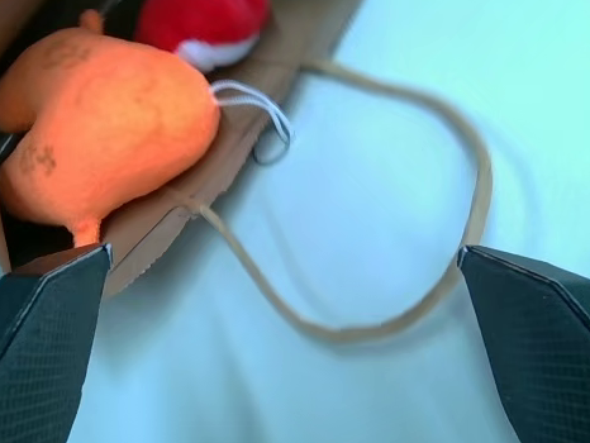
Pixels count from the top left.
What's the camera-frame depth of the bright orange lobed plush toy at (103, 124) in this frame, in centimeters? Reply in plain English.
I'd say 15.7 centimeters.
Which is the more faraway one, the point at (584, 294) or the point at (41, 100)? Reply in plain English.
It would be the point at (41, 100).
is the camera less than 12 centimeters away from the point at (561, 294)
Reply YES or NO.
YES
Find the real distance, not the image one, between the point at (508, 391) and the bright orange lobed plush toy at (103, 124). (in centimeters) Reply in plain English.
Looks like 13.5 centimeters.
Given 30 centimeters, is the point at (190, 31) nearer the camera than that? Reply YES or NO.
YES
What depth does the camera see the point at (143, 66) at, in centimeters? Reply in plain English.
I'd estimate 16.6 centimeters.
